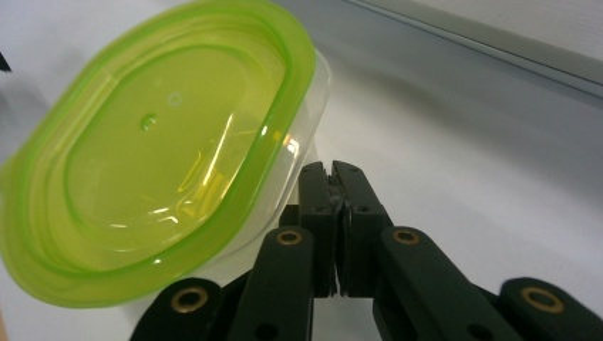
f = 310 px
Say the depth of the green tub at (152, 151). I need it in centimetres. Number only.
17.2
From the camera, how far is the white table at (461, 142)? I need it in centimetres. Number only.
13.0
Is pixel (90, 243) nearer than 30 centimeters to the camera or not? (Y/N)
Y.
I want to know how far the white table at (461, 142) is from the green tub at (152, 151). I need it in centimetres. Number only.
15.6
